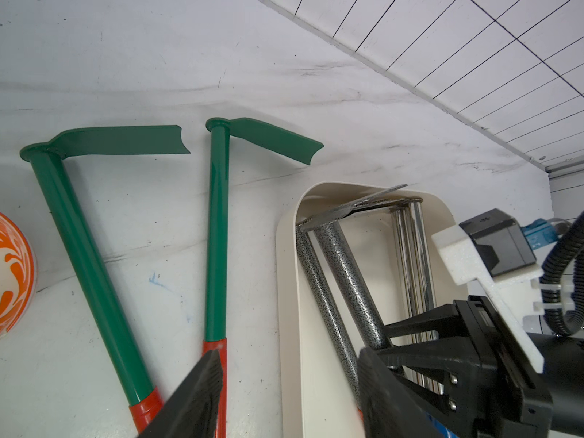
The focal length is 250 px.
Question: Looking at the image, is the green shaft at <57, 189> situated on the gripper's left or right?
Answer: left

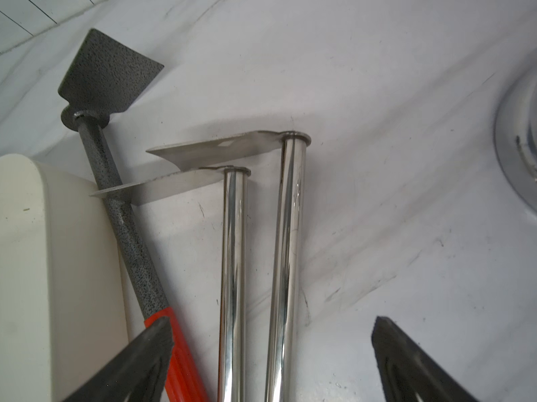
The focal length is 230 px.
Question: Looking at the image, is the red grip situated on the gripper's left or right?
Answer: left

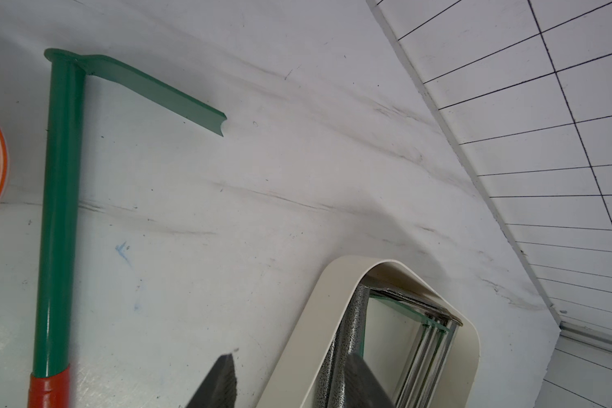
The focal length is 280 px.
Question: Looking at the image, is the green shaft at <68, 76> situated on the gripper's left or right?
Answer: left

